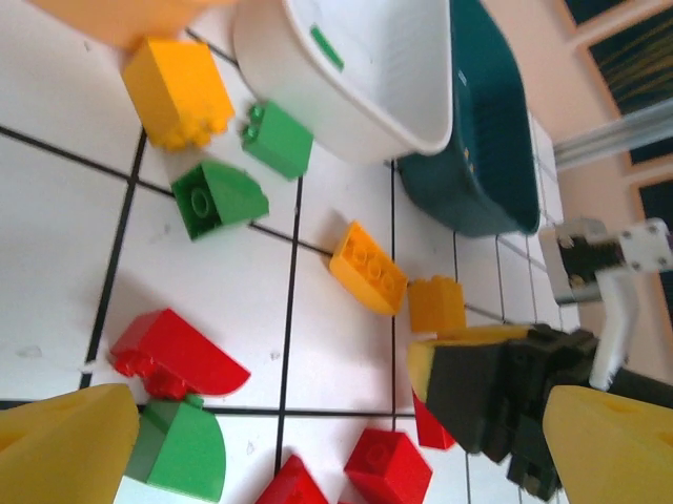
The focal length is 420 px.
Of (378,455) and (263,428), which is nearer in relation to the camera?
(263,428)

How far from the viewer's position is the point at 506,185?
44.0cm

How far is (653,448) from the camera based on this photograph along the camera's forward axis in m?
0.07

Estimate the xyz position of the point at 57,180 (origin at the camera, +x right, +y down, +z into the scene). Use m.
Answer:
(-0.115, -0.031, 0.171)

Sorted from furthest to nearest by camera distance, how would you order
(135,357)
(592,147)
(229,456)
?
(592,147), (229,456), (135,357)

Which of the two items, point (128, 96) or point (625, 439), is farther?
point (128, 96)

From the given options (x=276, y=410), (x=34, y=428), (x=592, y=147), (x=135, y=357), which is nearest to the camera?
(x=34, y=428)

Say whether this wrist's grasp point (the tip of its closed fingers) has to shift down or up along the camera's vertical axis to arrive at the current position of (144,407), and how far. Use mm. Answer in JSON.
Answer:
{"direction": "down", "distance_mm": 31}

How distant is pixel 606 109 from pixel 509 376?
27.52 inches

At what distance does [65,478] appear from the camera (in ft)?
0.23

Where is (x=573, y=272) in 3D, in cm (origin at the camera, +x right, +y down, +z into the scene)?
(11.1, 0.8, 19.2)

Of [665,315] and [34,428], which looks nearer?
[34,428]

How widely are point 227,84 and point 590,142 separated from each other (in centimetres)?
75.9

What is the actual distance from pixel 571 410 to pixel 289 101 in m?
0.22

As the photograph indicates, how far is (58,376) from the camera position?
0.16 metres

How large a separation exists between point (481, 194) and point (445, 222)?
66 millimetres

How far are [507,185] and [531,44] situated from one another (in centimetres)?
28.8

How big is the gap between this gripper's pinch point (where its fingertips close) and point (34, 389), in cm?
12.6

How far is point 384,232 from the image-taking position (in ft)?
1.08

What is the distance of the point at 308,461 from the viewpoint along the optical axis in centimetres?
23.1

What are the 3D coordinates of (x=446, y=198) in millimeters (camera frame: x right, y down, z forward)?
(92, -45, 340)

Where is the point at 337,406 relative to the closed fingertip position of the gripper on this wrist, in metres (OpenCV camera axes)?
(0.000, 0.060, 0.161)

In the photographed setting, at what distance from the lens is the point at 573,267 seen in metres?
0.19

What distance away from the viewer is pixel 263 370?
0.731 ft

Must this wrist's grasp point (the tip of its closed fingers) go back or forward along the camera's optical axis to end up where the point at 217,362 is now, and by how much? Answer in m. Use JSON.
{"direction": "forward", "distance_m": 0.077}

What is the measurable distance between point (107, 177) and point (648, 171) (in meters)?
0.84

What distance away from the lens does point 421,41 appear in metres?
0.35
